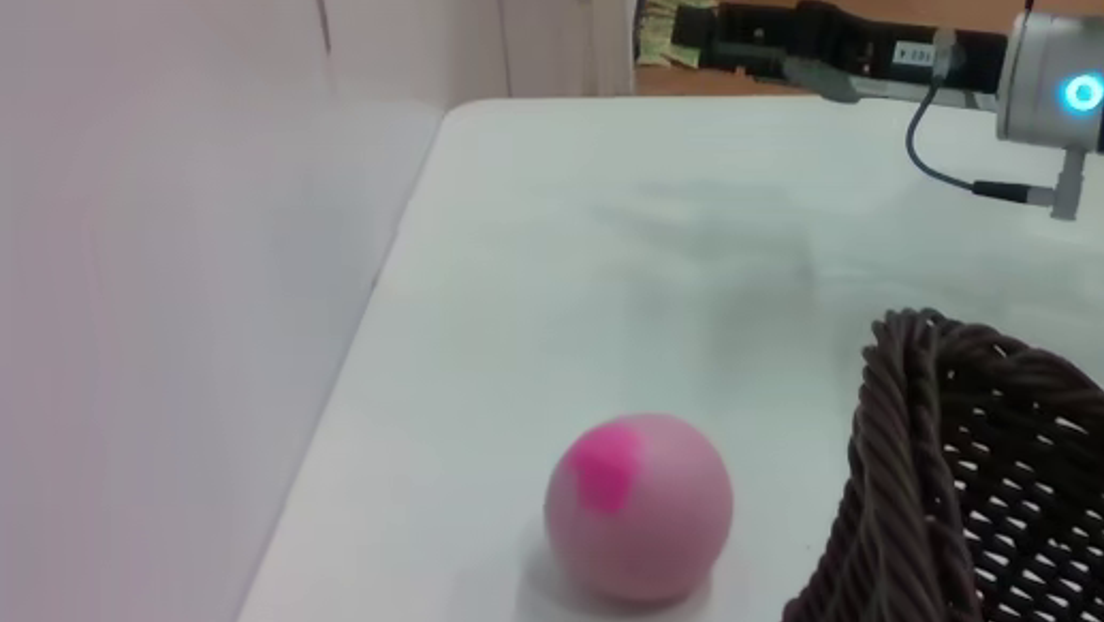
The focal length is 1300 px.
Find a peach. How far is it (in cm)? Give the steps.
Location: (635, 509)
Endpoints: (639, 415), (639, 605)
Apparent size = 605 - 415 = 190 px
Real size: about 6.5 cm
Depth = focal length * real size / apparent size = 1300 * 6.5 / 190 = 44.5 cm
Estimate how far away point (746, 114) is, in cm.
75.6
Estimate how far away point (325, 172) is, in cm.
53.6
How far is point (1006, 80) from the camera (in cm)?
45.9
